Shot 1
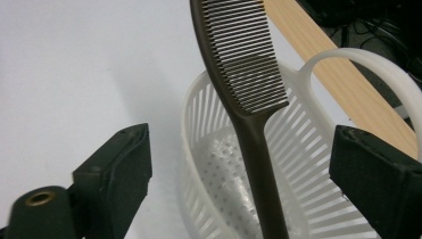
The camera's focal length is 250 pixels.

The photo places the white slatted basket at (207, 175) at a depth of 21 centimeters.
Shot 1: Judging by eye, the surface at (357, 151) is 8 centimeters from the camera.
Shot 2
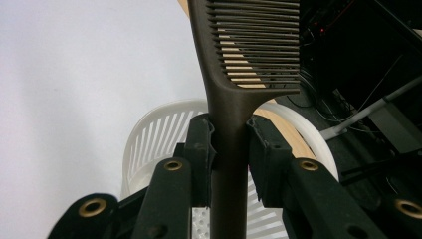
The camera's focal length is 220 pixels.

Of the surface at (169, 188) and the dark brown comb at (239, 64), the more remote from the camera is the dark brown comb at (239, 64).
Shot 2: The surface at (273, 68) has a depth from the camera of 8 centimeters.
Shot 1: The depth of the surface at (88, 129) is 23 centimeters.
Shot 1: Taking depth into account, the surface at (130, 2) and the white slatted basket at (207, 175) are 25 centimeters apart.
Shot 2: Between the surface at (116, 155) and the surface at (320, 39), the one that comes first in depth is the surface at (116, 155).
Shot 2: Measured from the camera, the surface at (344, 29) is 130 centimeters away.
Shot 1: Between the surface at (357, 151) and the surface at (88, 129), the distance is 22 centimeters.
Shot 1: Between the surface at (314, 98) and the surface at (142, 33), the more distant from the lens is the surface at (142, 33).
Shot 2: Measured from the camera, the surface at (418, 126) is 113 centimeters away.
